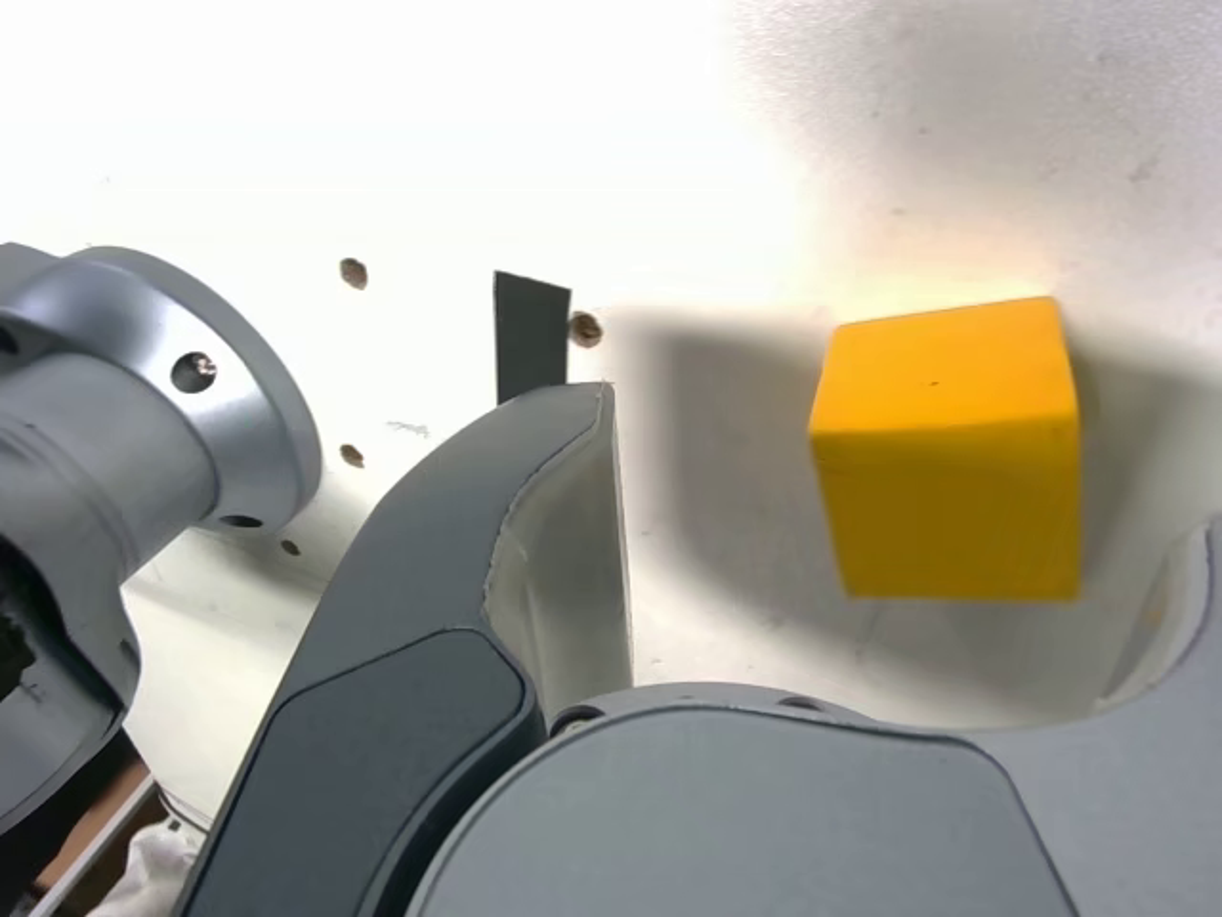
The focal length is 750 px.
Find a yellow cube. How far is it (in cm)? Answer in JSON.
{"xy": [944, 419], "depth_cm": 12.0}
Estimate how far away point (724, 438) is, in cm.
18.3
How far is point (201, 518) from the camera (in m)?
0.239
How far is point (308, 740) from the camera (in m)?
0.067
